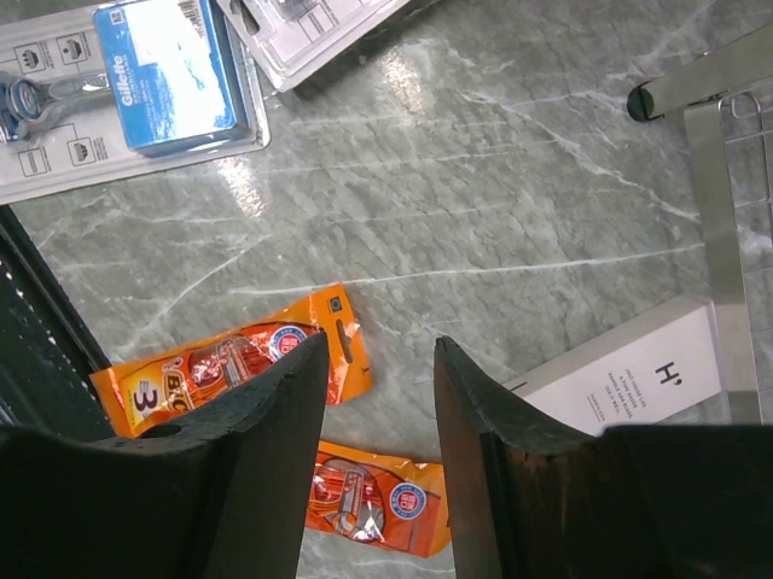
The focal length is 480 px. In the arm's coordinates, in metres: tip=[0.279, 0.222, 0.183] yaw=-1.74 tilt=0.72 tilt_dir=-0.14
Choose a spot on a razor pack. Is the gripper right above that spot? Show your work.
Razor pack: at (169, 72)
Going straight down, the gripper lands at: (396, 274)
Offset right in the image ≈ -0.134 m
Offset up in the image ≈ 0.123 m
Image right, in the arm's axes = (cos(yaw), sin(yaw)) = (cos(-1.74), sin(-1.74)) = (-0.168, -0.986)
Image up, in the arm's axes = (-sin(yaw), cos(yaw)) = (0.986, -0.168)
Move = offset right × image right + offset up × image up = -0.134 × (-0.168, -0.986) + 0.123 × (0.986, -0.168) = (0.144, 0.111) m
Goal = tip + move = (0.279, 0.222) + (0.144, 0.111) = (0.423, 0.333) m
Length of the move = √(0.144² + 0.111²) = 0.182 m
Lined up (within 0.02 m)? 0.182 ≥ 0.02, so no
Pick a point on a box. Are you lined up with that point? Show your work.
Box: at (628, 374)
Going straight down, the gripper lands at: (396, 274)
Offset right in the image ≈ 0.144 m
Offset up in the image ≈ -0.059 m
Image right, in the arm's axes = (cos(yaw), sin(yaw)) = (cos(-1.74), sin(-1.74)) = (-0.168, -0.986)
Image up, in the arm's axes = (-sin(yaw), cos(yaw)) = (0.986, -0.168)
Move = offset right × image right + offset up × image up = 0.144 × (-0.168, -0.986) + (-0.059) × (0.986, -0.168) = (-0.082, -0.132) m
Goal = tip + move = (0.279, 0.222) + (-0.082, -0.132) = (0.197, 0.090) m
Length of the move = √((-0.082)² + (-0.132)²) = 0.155 m
Lined up (within 0.02 m)? 0.155 ≥ 0.02, so no
